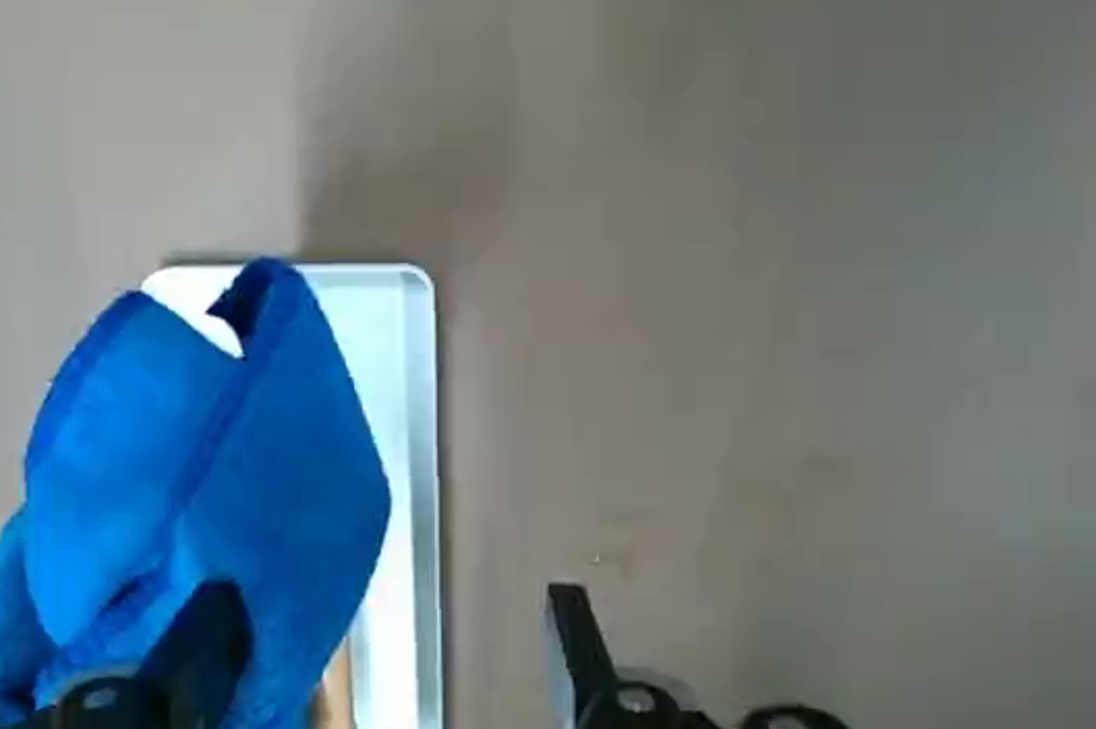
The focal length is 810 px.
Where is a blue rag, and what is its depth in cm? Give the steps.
Location: (187, 462)
Edge pixels: (26, 486), (363, 594)
Size in pixels = √((363 - 26)² + (594 - 486)²) = 354 px
Physical size ≈ 7.2 cm
Depth = focal length · physical size / size in pixels = 810 · 7.2 / 354 = 16.5 cm
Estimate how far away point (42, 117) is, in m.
0.28
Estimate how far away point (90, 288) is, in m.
0.30
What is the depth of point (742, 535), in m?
0.31
